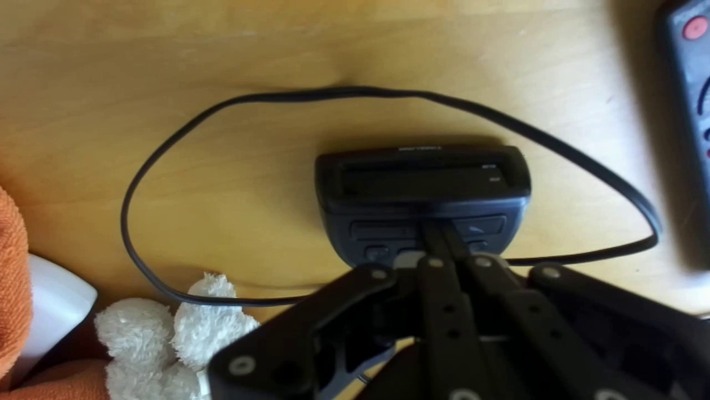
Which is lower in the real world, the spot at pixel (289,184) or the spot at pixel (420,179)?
The spot at pixel (289,184)
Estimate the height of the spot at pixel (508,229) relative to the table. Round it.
Roughly 4 centimetres
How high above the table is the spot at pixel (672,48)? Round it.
Roughly 2 centimetres
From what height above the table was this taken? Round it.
Roughly 19 centimetres
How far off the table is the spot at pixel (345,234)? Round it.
Roughly 4 centimetres
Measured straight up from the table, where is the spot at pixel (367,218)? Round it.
Roughly 4 centimetres
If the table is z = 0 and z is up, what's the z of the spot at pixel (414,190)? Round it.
Roughly 3 centimetres
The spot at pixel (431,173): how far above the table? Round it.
Roughly 2 centimetres
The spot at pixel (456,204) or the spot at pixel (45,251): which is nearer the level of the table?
The spot at pixel (45,251)
